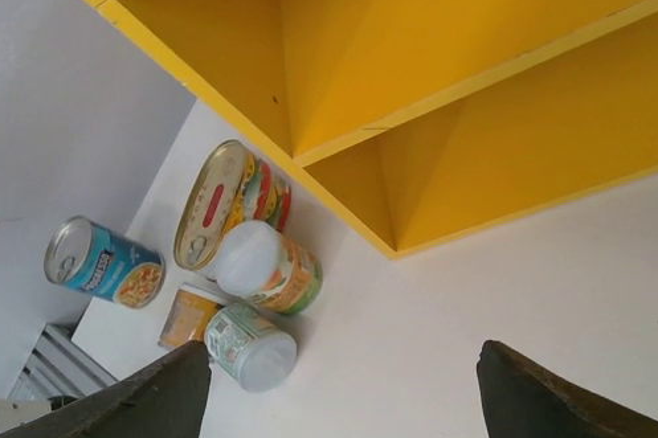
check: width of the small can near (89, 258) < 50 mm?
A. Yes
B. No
B. No
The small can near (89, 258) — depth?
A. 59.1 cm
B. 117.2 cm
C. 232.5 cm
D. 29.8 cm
A. 59.1 cm
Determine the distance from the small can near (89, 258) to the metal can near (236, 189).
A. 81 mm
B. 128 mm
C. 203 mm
C. 203 mm
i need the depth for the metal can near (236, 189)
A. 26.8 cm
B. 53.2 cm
B. 53.2 cm
